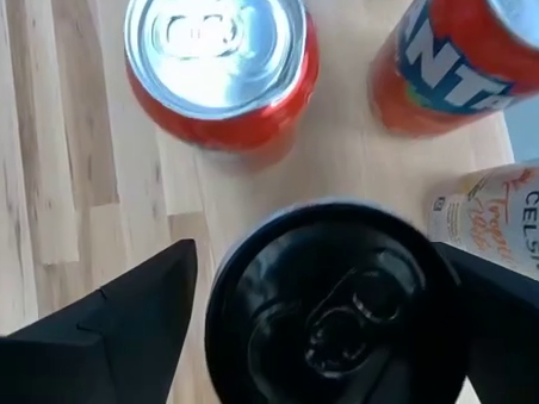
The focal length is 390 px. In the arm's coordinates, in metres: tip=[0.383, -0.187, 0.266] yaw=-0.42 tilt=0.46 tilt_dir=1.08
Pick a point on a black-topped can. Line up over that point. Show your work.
Black-topped can: at (327, 305)
Going straight down, the gripper lands at: (320, 255)
Gap right in the picture ≈ -0.003 m
Gap up in the picture ≈ -0.008 m
Picture right, in the arm's axes = (cos(yaw), sin(yaw)) = (cos(-0.42), sin(-0.42)) = (0.913, -0.408)
Picture up, in the arm's axes = (-sin(yaw), cos(yaw)) = (0.408, 0.913)
Move = gap right · picture right + gap up · picture up = -0.003 · (0.913, -0.408) + (-0.008) · (0.408, 0.913) = (-0.006, -0.006) m
New position = tip + move = (0.383, -0.187) + (-0.006, -0.006) = (0.377, -0.193) m
Length of the move = √((-0.006)² + (-0.006)²) = 0.008 m
Lined up to begin with (within 0.02 m)? 0.008 < 0.02, so yes
